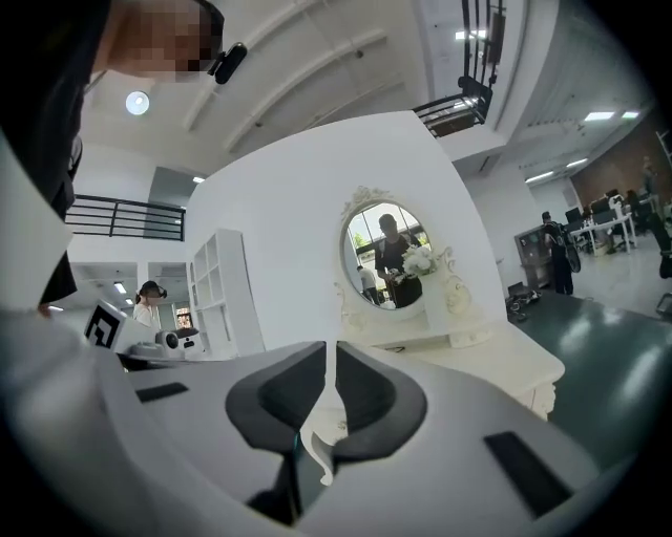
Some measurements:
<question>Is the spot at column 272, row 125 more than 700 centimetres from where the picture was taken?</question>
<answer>no</answer>
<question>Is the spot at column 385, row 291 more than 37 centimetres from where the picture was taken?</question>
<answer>yes</answer>
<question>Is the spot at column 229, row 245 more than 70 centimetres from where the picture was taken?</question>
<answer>yes</answer>
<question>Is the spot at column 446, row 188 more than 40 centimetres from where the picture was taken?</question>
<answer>yes</answer>
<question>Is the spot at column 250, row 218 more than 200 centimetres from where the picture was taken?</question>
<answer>no</answer>
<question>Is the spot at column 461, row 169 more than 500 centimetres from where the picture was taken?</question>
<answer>no</answer>
